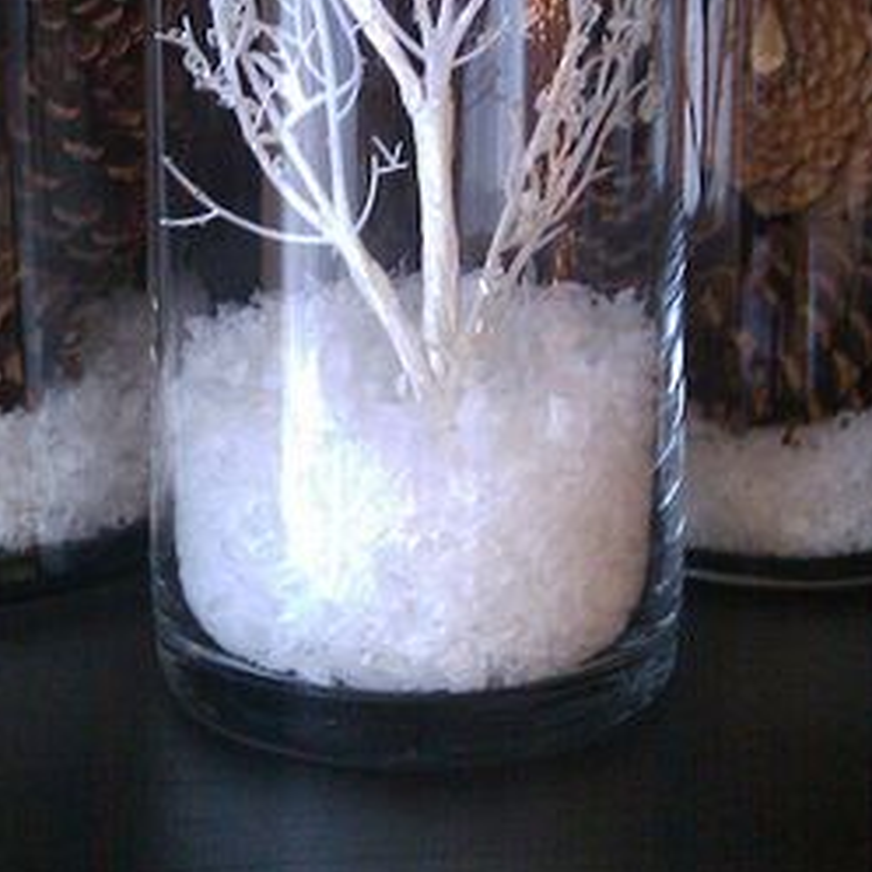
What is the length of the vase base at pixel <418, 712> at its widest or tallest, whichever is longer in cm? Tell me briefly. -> 9.7 centimetres, roughly.
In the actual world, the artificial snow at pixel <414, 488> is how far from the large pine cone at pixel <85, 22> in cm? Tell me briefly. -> Straight line: 15.9 centimetres.
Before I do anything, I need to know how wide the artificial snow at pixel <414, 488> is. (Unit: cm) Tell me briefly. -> Roughly 10.0 centimetres.
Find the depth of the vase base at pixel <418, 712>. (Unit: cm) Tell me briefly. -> Roughly 67.4 centimetres from the viewpoint.
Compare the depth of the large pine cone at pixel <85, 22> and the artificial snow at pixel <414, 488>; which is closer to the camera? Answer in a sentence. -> The artificial snow sits closer.
